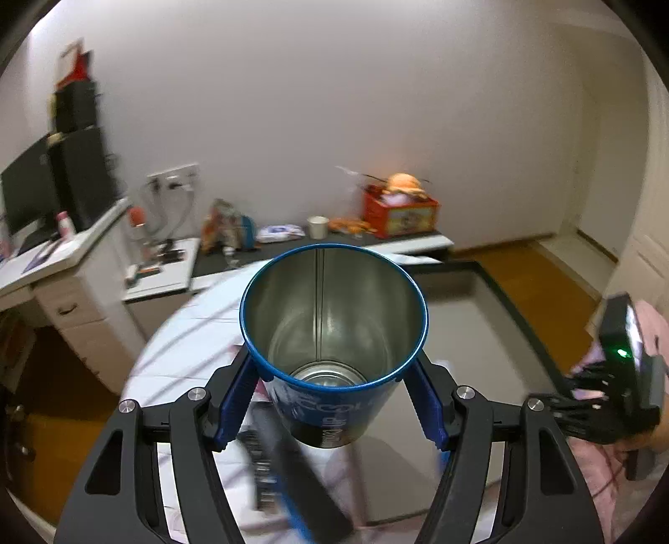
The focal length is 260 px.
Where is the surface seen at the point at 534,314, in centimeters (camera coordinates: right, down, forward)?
(133.4, 25.2, 125.7)

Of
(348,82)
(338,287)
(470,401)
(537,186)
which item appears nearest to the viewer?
(470,401)

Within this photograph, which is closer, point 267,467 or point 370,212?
point 267,467

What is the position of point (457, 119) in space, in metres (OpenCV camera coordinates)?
(0.737, -0.887, 1.146)

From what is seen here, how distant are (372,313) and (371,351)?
2.4 cm

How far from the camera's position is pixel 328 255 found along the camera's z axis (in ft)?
0.358

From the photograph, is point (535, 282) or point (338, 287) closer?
point (338, 287)

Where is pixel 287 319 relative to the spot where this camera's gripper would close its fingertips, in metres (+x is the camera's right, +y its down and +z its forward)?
(-0.019, -0.014, -0.011)

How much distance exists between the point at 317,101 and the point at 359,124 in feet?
0.746

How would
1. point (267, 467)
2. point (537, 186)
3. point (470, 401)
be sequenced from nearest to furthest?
point (470, 401) → point (267, 467) → point (537, 186)

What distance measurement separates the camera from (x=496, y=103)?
112.3cm

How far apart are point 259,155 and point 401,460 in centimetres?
114.1

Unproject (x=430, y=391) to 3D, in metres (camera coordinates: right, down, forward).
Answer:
(0.034, 0.038, 0.074)

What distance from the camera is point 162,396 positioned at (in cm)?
23.1

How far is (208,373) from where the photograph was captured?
0.266 metres

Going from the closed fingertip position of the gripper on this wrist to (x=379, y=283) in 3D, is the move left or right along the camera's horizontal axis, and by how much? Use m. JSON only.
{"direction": "right", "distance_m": 0.022}

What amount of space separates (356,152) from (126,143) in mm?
1085

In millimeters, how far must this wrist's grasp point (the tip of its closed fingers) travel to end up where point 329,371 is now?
27

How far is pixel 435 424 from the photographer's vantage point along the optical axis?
0.065 meters

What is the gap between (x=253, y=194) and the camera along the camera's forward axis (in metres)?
1.108

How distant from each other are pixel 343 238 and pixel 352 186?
0.925 ft

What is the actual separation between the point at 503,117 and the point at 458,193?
0.689 m

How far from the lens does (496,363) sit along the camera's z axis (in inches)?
10.39

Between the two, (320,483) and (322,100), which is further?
(322,100)

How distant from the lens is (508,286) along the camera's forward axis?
1.497 meters

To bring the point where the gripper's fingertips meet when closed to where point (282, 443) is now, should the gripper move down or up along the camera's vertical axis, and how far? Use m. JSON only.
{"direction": "down", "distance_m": 0.111}

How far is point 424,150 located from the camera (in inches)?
47.52
